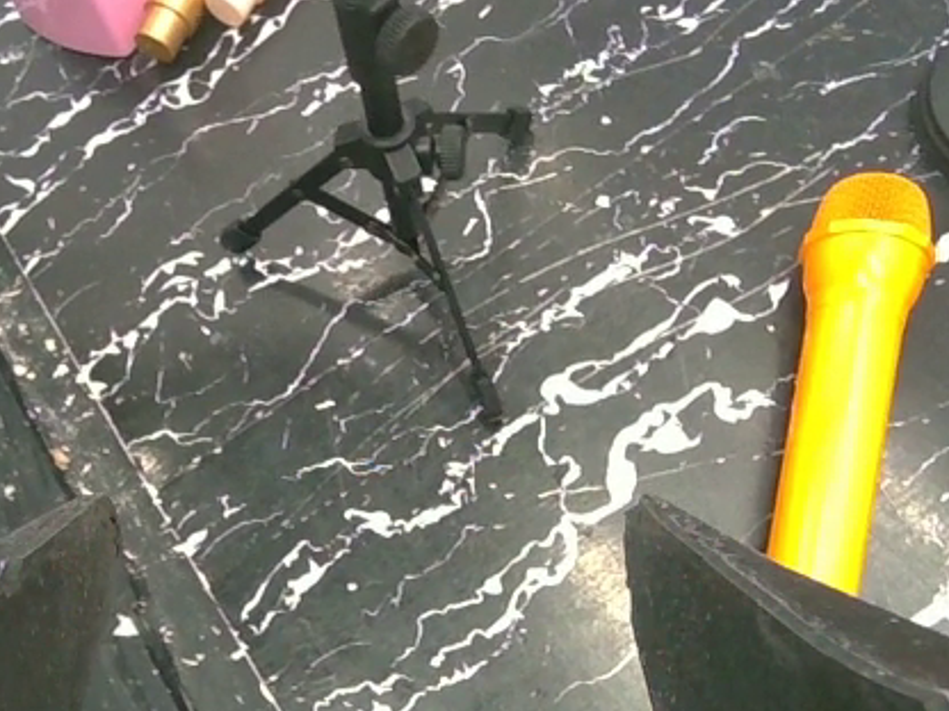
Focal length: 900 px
Camera view: the orange microphone left or right of the gripper? Tell me briefly.
Going by the photo, right.
Teleop check — nudging the hand 78 millimeters forward, would it still be short of the orange microphone? Answer yes or no.
yes
